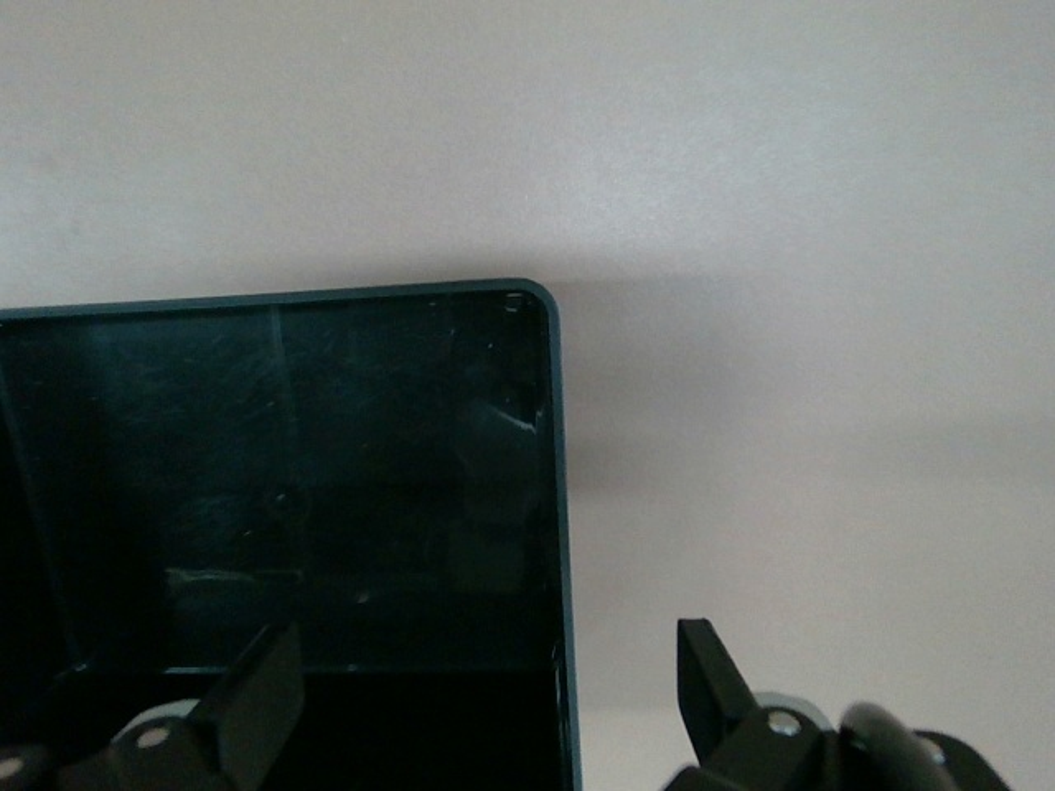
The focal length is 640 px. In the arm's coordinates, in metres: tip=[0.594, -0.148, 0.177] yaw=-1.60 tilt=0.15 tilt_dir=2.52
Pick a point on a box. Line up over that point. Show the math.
Box: pixel (335, 462)
Going straight down, the gripper lands at: (534, 434)
Error right in the image ≈ -0.109 m
Error up in the image ≈ -0.017 m
Image right, in the arm's axes = (cos(yaw), sin(yaw)) = (cos(-1.60), sin(-1.60)) = (-0.029, -1.000)
Image up, in the arm's axes = (-sin(yaw), cos(yaw)) = (1.000, -0.029)
Move = error right * image right + error up * image up = -0.109 * (-0.029, -1.000) + (-0.017) * (1.000, -0.029) = (-0.014, 0.109) m
Target = tip + move = (0.594, -0.148) + (-0.014, 0.109) = (0.580, -0.039) m
Distance to move = sqrt((-0.014)^2 + 0.109^2) = 0.110 m
Lined up to begin with (within 0.02 m)? 0.110 >= 0.02, so no
